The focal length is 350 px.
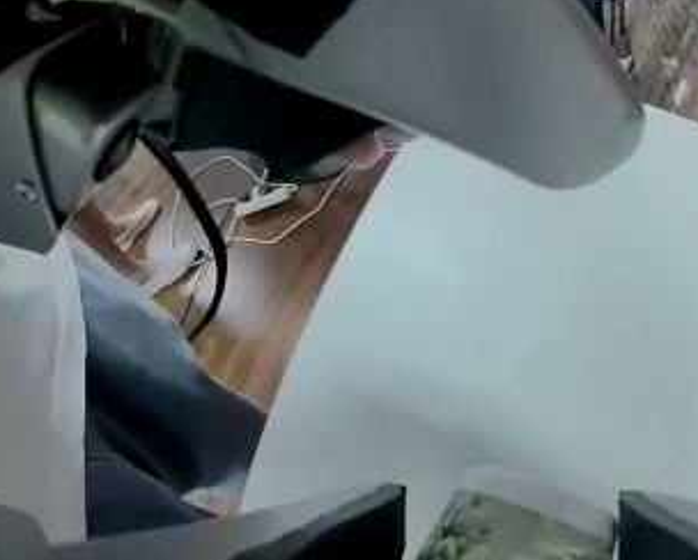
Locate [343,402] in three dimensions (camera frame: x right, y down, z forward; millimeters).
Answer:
(-5, 55, 157)

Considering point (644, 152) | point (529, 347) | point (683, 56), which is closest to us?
point (529, 347)

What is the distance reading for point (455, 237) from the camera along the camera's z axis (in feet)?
0.620

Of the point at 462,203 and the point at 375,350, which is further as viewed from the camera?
the point at 462,203

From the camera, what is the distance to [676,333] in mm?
122

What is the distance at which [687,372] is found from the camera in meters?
0.110

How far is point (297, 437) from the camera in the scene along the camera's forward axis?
15.5 cm

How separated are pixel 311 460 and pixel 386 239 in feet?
0.392

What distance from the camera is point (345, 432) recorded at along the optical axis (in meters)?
0.150

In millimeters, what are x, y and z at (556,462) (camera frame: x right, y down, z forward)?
(81, 78, 114)

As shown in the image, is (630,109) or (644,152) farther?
(644,152)

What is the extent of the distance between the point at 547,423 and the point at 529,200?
0.135 metres

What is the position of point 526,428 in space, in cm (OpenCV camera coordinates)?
(7.2, 6.4, 12.6)

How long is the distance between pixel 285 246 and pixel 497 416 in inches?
39.38

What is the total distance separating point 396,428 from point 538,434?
0.206ft

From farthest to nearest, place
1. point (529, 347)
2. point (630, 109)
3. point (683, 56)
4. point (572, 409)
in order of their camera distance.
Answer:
point (683, 56)
point (529, 347)
point (572, 409)
point (630, 109)

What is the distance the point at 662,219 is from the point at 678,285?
0.175 ft

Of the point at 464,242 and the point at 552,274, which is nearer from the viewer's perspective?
the point at 552,274

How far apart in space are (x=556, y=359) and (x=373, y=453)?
94 mm

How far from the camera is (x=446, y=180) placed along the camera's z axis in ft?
0.707

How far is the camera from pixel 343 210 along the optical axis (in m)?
1.106

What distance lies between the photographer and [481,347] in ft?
0.497

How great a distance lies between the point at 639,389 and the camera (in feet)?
0.380
